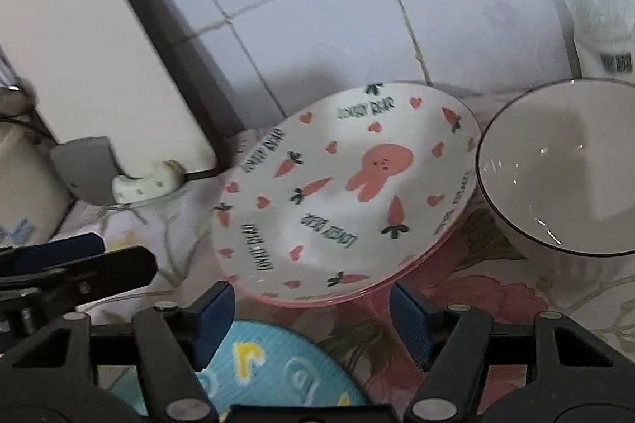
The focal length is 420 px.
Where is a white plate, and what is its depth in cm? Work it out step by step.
Location: (345, 194)
Edges: (218, 259), (478, 129)
Span in the image = √((478 - 218)² + (259 - 129)²) = 291 px
True span ≈ 19.0 cm
Depth = focal length · true span / span in the image = 420 · 19.0 / 291 = 27.4 cm
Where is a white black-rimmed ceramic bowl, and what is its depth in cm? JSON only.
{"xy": [593, 174], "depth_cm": 19.8}
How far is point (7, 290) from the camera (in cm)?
12.1
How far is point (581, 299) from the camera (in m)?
0.172
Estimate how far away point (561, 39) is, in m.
0.258
